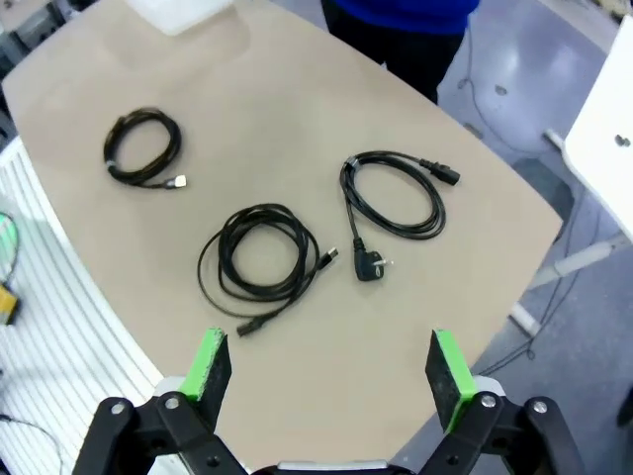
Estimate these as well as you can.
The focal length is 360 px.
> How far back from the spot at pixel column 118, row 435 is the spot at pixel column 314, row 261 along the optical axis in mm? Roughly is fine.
397 millimeters
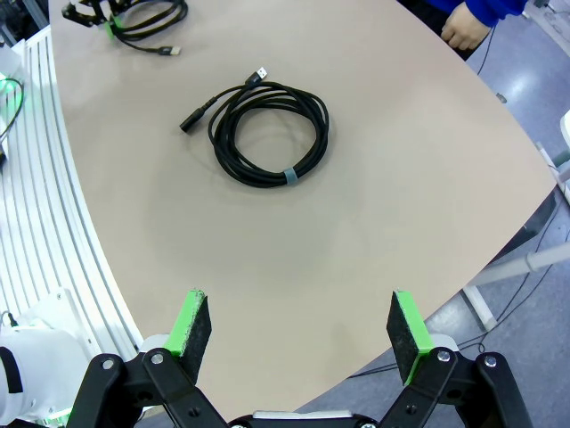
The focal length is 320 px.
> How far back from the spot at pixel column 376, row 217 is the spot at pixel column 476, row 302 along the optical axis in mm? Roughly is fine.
799 millimeters
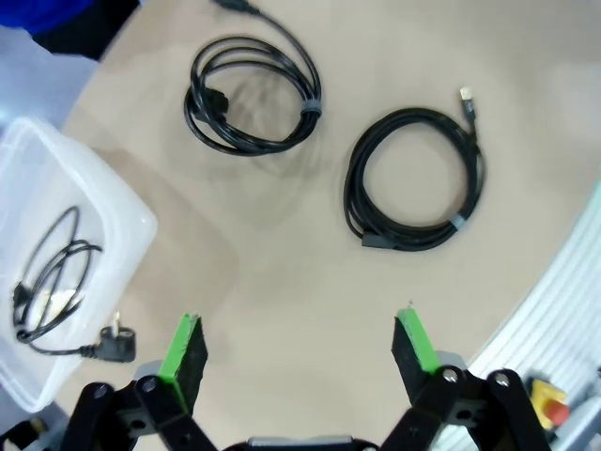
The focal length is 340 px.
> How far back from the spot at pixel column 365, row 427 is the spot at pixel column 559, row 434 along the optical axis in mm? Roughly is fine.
87 millimeters
